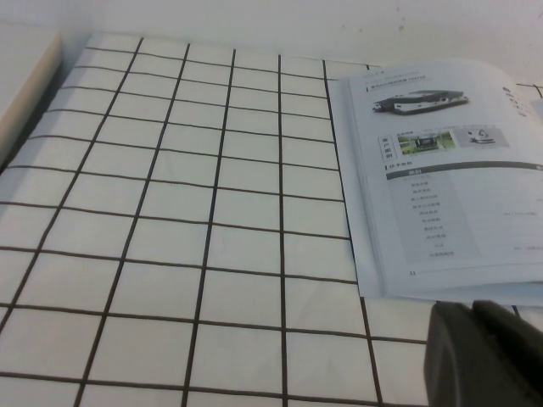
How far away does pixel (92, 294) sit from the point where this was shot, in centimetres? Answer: I'd say 30.4 cm.
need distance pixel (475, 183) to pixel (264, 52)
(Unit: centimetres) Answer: 30.3 cm
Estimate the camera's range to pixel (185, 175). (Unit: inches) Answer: Roughly 15.7 in.
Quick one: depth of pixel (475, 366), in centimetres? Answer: It's 8.4 cm away.
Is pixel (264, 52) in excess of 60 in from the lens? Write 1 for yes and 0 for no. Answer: 0
